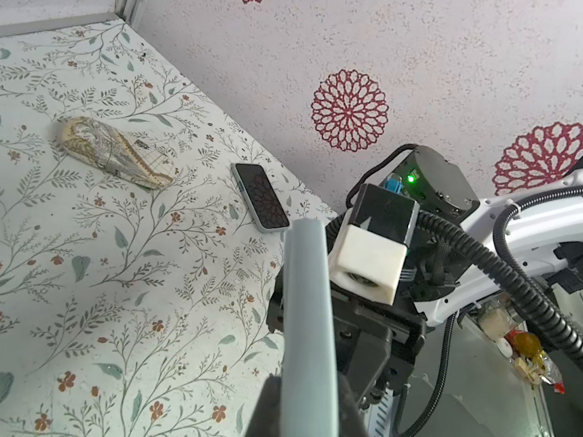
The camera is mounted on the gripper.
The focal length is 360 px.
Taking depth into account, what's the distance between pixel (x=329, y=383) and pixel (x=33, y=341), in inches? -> Best guess: 16.2 inches.
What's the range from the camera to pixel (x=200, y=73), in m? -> Around 0.836 meters.
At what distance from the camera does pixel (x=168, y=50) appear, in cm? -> 83.5 centimeters from the camera.
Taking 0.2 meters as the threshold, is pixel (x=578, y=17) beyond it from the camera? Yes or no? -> yes
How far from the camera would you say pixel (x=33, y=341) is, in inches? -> It's about 15.0 inches away.
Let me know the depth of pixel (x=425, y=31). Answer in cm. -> I'd estimate 62.4 centimeters.
